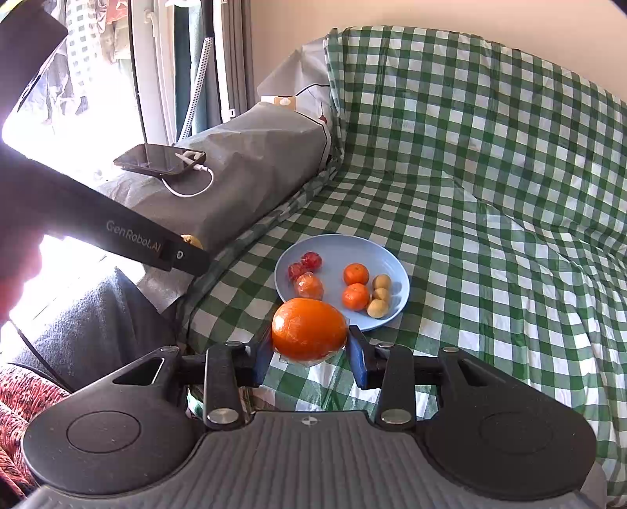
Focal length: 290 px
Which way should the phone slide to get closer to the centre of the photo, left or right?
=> right
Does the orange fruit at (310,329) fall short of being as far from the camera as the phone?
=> yes
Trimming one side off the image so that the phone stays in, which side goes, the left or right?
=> right
